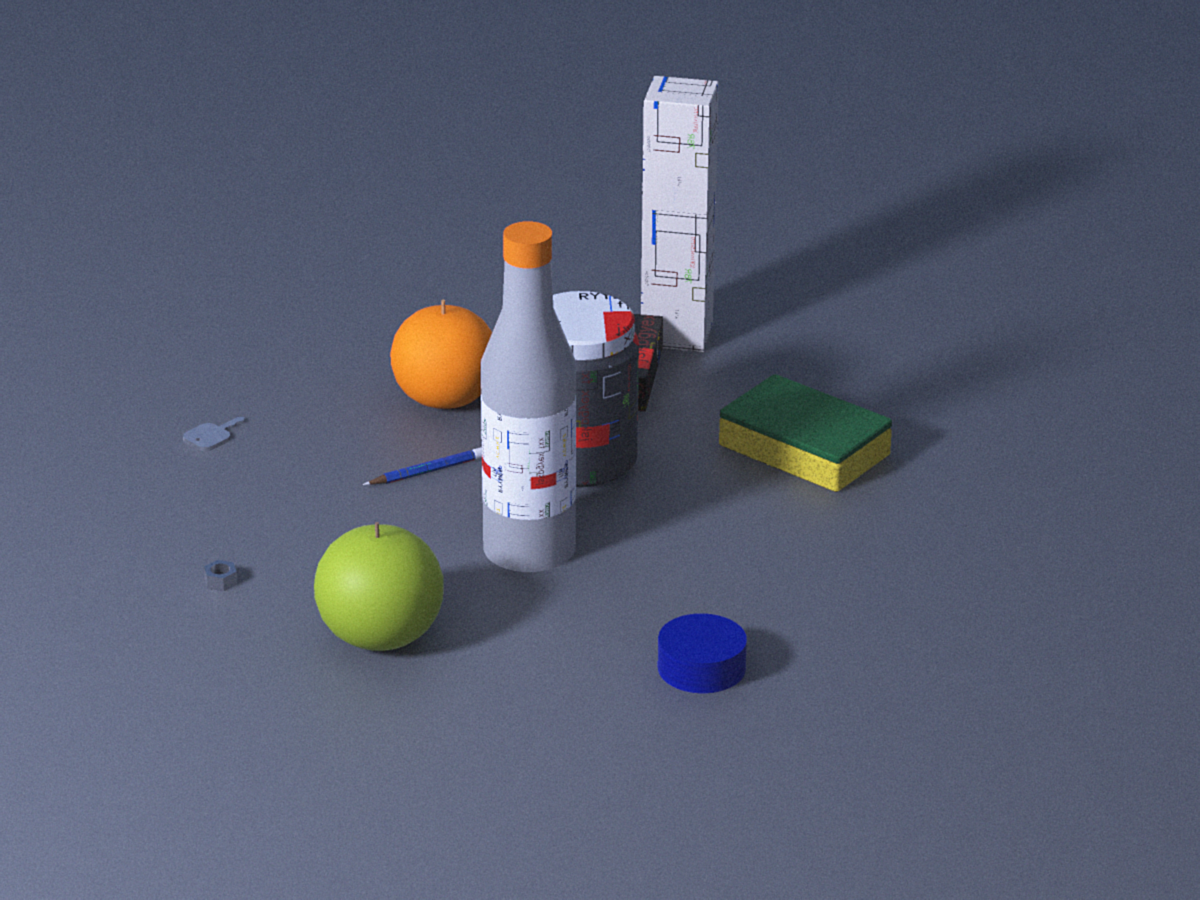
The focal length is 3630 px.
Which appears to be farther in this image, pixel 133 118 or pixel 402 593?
pixel 133 118

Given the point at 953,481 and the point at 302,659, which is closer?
the point at 302,659

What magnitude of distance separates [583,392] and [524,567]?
128mm

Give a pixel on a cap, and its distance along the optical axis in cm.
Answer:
[702, 653], 222.0 cm

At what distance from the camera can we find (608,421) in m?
2.398

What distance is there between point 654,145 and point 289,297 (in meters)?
0.317

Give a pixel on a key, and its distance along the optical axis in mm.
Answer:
(210, 435), 2474 mm

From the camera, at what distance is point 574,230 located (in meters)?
2.739

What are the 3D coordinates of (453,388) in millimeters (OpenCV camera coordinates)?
(-100, -42, 2478)

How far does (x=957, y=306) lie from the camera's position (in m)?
2.642

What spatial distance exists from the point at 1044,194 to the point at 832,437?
17.81 inches

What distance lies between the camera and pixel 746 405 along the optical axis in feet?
8.081

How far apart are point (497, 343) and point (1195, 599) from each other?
47.5 centimetres

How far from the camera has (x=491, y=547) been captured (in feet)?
7.685

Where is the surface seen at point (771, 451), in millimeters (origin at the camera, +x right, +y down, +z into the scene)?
(115, 1, 2442)

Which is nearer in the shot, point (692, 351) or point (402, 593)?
point (402, 593)

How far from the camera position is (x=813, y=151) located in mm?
2855

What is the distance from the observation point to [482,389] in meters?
2.293

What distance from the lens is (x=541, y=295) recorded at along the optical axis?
7.387 feet
